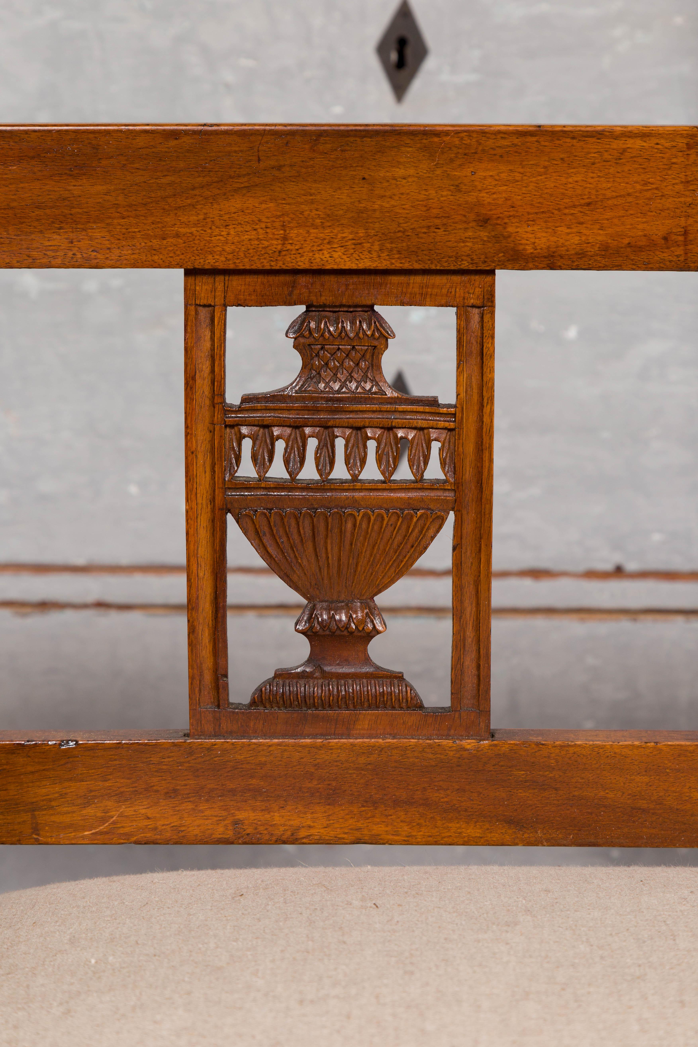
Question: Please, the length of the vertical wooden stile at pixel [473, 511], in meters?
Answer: close to 0.196 m

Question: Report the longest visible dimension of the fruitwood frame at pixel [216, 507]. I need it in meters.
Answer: 0.197 m, roughly.

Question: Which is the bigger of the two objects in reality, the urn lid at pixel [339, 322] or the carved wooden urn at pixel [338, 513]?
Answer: Looks like the carved wooden urn.

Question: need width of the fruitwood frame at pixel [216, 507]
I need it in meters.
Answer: Close to 0.129 m.

